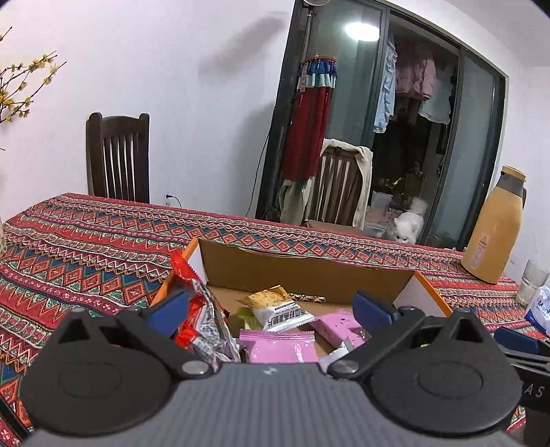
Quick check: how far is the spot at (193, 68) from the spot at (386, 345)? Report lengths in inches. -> 72.3 inches
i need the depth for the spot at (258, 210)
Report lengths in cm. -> 197.0 centimeters
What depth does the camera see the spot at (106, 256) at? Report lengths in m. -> 0.357 meters
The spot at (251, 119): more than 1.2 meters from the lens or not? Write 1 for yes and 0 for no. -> 1
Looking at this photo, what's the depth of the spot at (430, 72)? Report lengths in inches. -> 78.1 inches
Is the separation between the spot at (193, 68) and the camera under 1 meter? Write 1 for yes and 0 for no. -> 0
